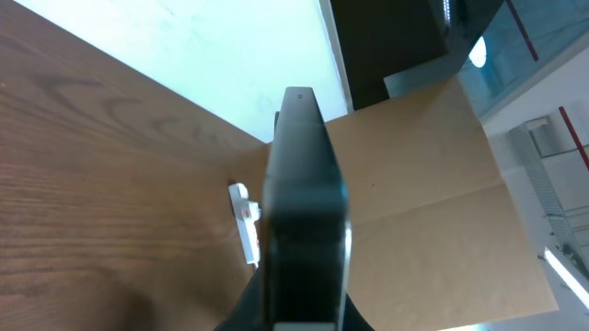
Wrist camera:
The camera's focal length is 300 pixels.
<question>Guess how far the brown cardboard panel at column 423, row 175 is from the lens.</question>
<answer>104.4 cm.</answer>
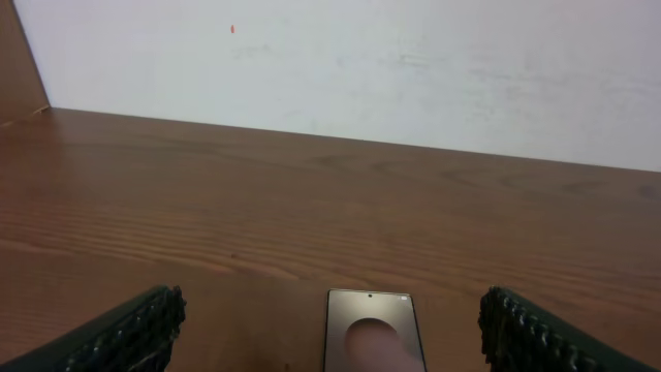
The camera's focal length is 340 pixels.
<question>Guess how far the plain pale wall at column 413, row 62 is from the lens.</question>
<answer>54.6 cm.</answer>
